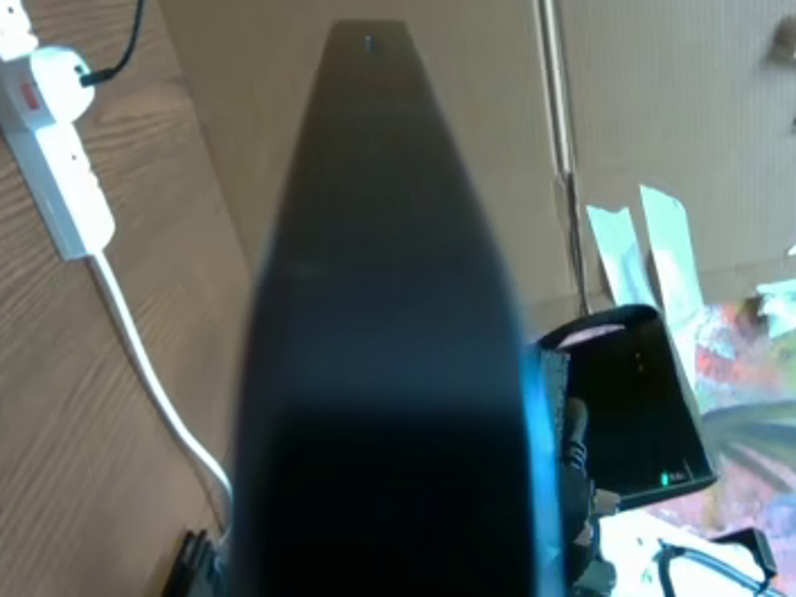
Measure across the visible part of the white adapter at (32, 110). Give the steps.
Physical size ≈ 6.6 cm
Endpoints: (0, 126), (85, 86)
Apparent size = √((85 − 0)² + (126 − 86)²) = 94 px
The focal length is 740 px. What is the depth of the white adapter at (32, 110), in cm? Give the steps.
Distance from the camera = focal length × physical size ÷ apparent size = 740 × 6.6 ÷ 94 = 52.0 cm
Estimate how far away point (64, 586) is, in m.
0.503
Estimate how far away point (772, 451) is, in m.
1.115
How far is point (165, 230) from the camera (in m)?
0.756
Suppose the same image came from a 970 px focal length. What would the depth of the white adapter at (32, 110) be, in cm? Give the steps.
Distance from the camera = focal length × physical size ÷ apparent size = 970 × 6.6 ÷ 94 = 68.1 cm
